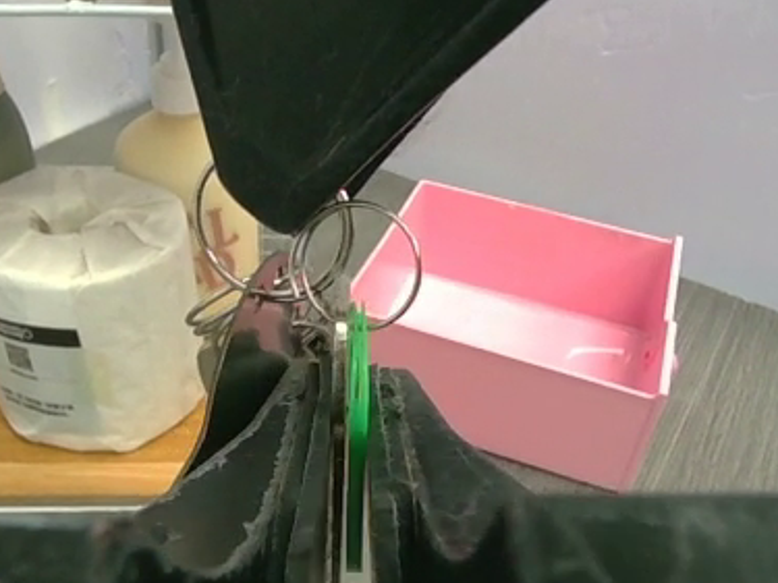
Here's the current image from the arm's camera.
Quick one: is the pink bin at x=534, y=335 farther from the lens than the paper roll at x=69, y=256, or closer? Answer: Farther.
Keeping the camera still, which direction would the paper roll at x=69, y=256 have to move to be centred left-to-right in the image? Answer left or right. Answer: Right.
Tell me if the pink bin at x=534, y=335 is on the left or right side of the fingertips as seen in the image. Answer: Right.
